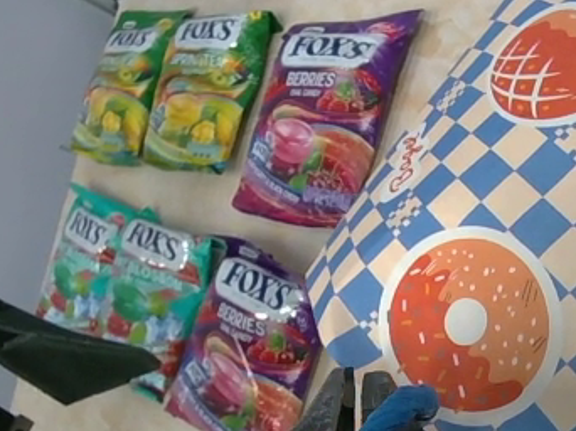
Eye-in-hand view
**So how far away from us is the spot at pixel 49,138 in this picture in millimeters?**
840 millimetres

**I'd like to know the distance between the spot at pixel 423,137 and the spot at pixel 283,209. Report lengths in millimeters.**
296 millimetres

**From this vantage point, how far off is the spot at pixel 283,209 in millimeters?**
500 millimetres

